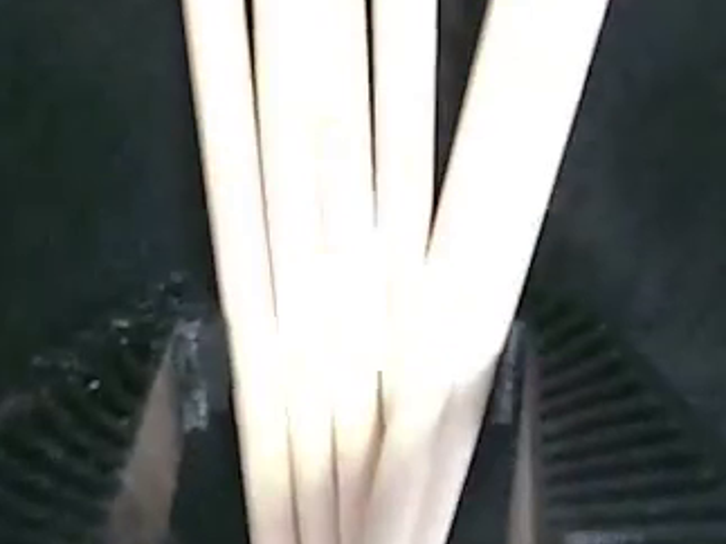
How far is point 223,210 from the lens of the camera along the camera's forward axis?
11.9 cm

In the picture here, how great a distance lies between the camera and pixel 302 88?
112 millimetres

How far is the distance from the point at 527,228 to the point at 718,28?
0.098 feet

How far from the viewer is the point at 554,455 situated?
0.101 m

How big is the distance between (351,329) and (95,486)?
0.129 feet

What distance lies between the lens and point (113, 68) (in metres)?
0.110

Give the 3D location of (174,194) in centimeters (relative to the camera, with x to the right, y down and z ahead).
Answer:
(-2.2, -0.9, 11.9)

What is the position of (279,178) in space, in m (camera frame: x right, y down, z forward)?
(-0.010, -0.011, 0.117)

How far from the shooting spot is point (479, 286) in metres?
0.120

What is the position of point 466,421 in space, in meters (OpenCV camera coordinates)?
(0.012, 0.018, 0.128)

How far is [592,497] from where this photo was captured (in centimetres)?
9.7

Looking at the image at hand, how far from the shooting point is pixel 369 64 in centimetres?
11.4

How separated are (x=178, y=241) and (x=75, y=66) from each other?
0.082 feet

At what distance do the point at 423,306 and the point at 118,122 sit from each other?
42 millimetres

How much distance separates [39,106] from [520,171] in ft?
0.178

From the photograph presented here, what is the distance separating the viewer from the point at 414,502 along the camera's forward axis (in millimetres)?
133

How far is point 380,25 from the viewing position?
0.109 metres

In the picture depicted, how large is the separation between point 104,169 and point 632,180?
6.1 cm
